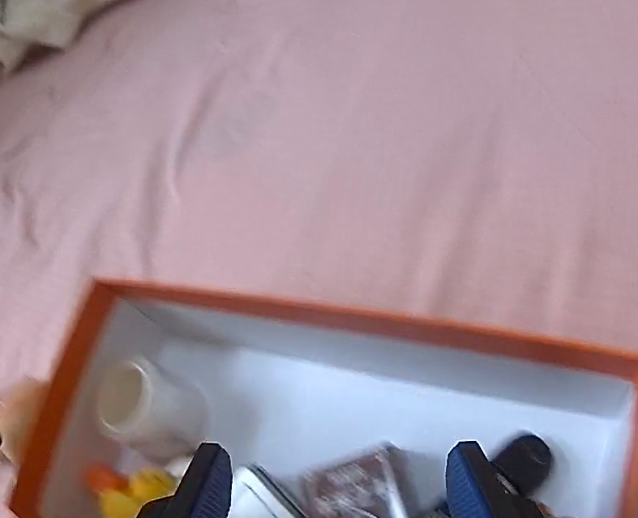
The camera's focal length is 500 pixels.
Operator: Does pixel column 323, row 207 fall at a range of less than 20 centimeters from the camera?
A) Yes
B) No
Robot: B
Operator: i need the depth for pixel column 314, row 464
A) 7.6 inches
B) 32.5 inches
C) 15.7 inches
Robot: A
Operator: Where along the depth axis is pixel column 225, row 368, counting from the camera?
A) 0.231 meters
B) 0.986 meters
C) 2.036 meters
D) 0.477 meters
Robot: A
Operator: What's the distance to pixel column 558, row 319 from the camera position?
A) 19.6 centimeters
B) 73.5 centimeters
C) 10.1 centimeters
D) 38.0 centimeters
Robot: A
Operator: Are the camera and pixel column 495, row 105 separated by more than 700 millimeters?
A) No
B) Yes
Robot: A
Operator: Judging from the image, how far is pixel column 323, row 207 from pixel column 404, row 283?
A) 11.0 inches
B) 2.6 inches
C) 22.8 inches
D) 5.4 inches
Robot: B
